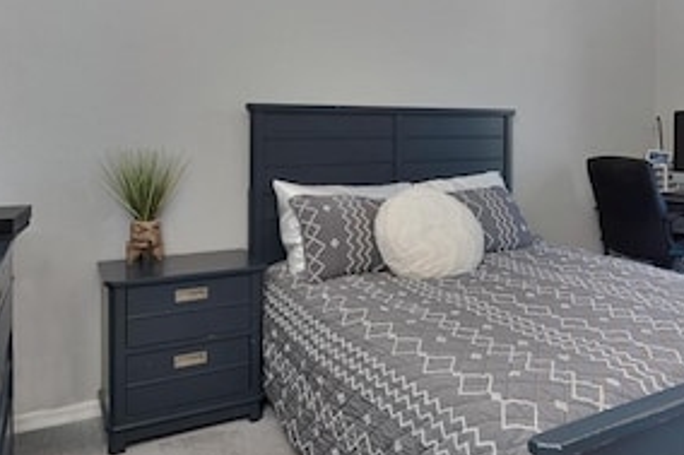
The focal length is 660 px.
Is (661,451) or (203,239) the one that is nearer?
(661,451)

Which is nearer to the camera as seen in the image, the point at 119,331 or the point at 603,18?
the point at 119,331

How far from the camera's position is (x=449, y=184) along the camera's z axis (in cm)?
317

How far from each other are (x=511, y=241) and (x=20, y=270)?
200 centimetres

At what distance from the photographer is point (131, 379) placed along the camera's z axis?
8.71 ft

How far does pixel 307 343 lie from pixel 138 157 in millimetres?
1135

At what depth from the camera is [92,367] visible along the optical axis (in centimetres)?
299

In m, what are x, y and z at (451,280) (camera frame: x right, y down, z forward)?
(0.44, 0.20, 2.60)

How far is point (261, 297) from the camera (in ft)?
9.19

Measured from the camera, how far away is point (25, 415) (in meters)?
2.92

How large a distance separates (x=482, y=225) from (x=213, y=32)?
4.86 ft

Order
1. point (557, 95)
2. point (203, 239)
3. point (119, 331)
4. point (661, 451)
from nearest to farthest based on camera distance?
1. point (661, 451)
2. point (119, 331)
3. point (203, 239)
4. point (557, 95)

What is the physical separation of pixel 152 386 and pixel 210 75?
1.28 metres

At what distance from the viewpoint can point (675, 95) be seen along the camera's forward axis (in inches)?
159

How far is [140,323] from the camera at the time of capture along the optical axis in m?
2.64

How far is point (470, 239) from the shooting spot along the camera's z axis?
2708mm

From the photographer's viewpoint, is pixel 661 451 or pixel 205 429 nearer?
pixel 661 451

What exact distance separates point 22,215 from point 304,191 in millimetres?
1058

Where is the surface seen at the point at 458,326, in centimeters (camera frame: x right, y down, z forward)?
(37, 29, 204)

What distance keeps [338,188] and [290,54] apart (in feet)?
2.28

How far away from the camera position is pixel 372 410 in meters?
1.89

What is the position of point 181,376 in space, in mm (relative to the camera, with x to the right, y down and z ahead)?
(-565, 534, 2729)

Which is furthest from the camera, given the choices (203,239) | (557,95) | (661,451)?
(557,95)
